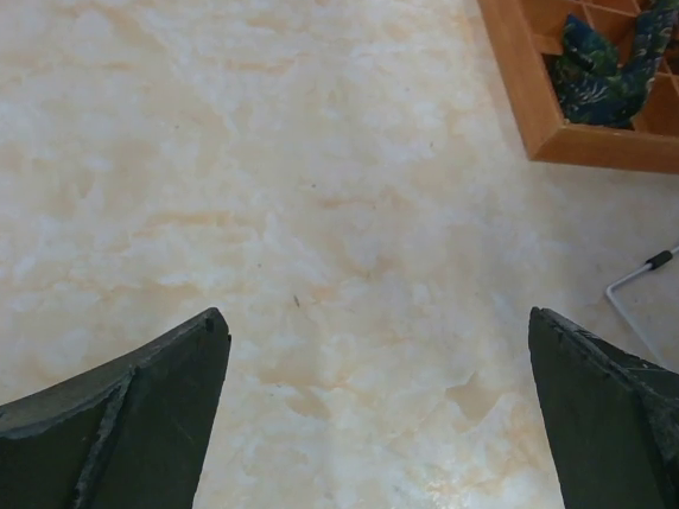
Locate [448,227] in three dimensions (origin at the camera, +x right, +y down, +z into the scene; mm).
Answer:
(85, -21, 394)

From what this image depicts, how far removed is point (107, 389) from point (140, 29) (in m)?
0.379

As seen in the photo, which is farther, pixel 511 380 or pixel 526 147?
pixel 526 147

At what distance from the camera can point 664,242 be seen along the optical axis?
0.456 m

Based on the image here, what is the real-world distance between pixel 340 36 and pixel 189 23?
127mm

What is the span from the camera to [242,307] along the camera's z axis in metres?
0.322

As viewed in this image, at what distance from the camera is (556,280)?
40.0 centimetres

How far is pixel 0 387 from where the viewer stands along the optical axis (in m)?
0.272

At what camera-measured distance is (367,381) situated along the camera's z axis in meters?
0.322

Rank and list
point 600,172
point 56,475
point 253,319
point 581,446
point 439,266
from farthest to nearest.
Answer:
point 600,172, point 439,266, point 253,319, point 581,446, point 56,475

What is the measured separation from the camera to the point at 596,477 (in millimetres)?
99

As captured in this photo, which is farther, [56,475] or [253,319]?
[253,319]

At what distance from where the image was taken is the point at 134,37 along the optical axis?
39.3 cm

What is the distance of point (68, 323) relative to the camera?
0.961ft

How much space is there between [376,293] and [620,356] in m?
0.248

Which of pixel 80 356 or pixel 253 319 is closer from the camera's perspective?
pixel 80 356

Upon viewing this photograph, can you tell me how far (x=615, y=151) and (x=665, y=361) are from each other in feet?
0.630

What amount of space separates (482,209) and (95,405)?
36.7 centimetres

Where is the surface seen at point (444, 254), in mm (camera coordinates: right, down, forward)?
(79, 0, 381)

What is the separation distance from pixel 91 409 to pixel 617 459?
3.58 inches

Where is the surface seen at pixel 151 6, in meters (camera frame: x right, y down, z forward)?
(-0.147, -0.195, 0.411)

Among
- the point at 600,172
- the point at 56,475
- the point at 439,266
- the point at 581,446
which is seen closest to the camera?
the point at 56,475

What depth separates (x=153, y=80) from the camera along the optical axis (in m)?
0.380
